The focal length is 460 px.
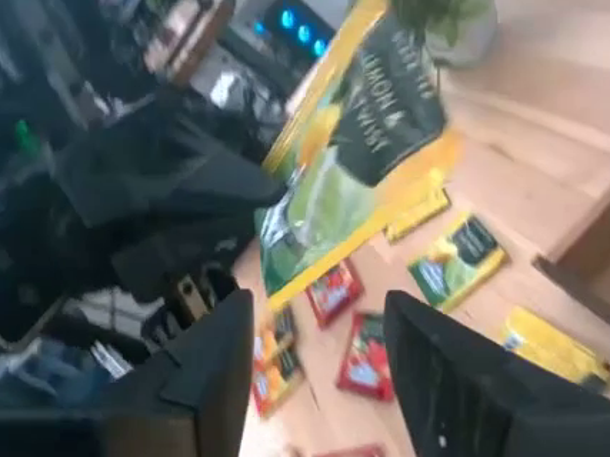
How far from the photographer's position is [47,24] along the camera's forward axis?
0.533ft

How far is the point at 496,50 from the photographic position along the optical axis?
481 millimetres

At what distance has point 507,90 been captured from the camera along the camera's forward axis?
44.6 cm

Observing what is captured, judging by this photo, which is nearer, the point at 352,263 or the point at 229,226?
the point at 229,226

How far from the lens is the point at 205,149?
17.7 cm

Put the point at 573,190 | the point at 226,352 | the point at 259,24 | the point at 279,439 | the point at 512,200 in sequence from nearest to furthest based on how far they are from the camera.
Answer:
the point at 226,352 → the point at 573,190 → the point at 512,200 → the point at 279,439 → the point at 259,24

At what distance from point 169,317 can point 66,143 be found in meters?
0.09

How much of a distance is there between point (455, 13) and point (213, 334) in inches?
16.67

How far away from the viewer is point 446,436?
0.08m

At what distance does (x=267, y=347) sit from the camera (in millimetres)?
540

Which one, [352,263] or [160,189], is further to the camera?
[352,263]

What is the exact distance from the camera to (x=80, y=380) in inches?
76.88

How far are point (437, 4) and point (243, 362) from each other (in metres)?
0.43

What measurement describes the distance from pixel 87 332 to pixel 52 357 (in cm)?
178.6

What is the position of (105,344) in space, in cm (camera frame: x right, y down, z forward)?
(-30.8, 17.9, 69.3)

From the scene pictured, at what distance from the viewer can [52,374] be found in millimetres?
2167

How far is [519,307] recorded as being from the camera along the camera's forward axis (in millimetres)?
342

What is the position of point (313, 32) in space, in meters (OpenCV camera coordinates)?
(0.044, -1.096, 2.613)

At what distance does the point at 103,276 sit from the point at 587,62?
40.8cm

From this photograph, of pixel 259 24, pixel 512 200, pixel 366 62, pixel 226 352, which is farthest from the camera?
pixel 259 24

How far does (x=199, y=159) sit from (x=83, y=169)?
0.04 metres

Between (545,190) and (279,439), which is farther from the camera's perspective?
(279,439)

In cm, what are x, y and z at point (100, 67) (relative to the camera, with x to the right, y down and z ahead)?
(-8.5, -6.7, 18.9)
